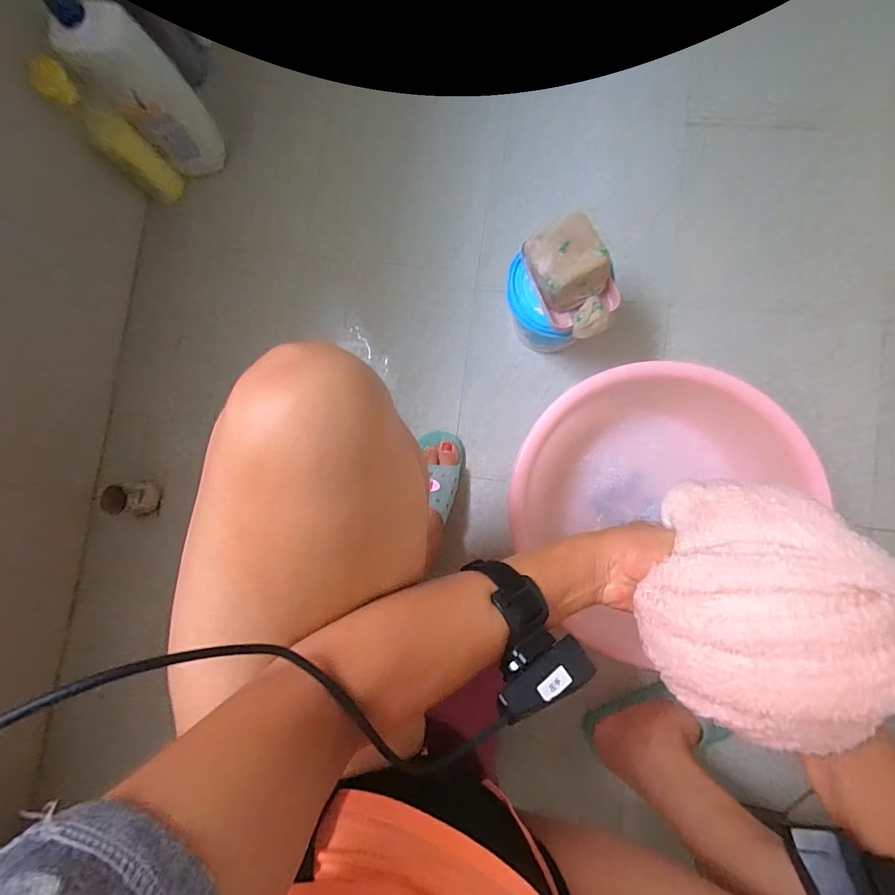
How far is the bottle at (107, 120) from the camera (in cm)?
65.0
